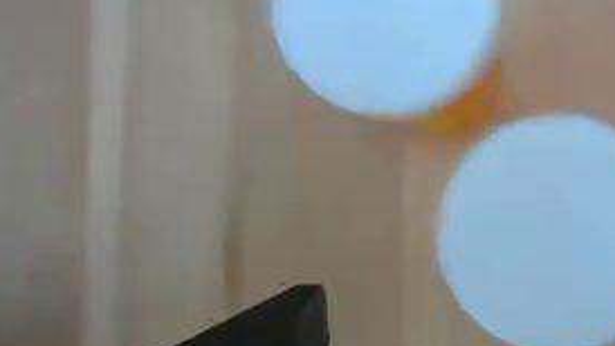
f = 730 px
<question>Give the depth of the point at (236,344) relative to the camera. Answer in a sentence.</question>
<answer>In camera coordinates, the point at (236,344) has a depth of 8.7 centimeters.</answer>
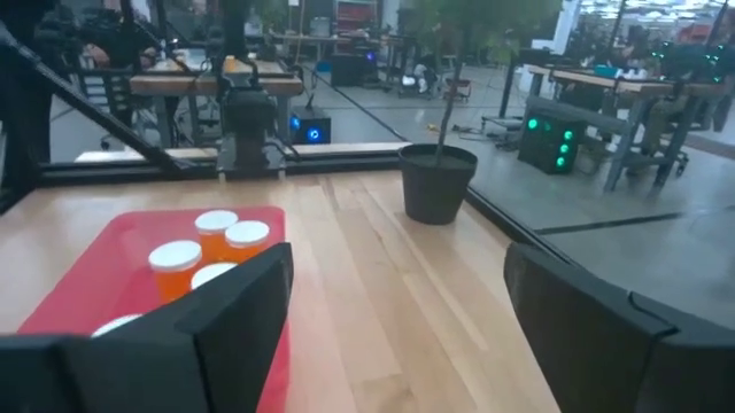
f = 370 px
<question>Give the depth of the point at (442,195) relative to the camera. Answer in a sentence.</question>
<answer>In camera coordinates, the point at (442,195) has a depth of 54.2 centimeters.</answer>
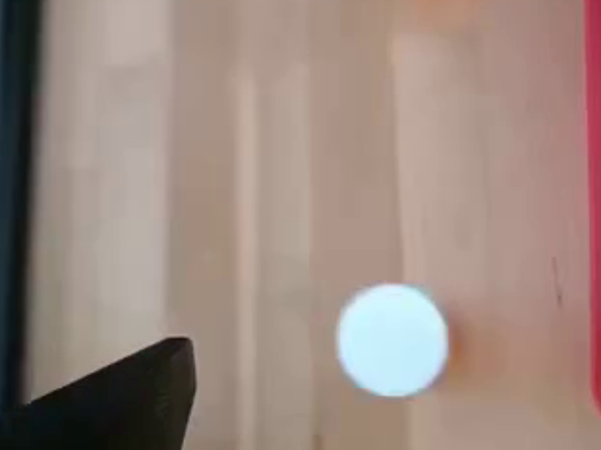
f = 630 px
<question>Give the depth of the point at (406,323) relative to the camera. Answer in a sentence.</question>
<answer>In camera coordinates, the point at (406,323) has a depth of 24.4 centimeters.</answer>
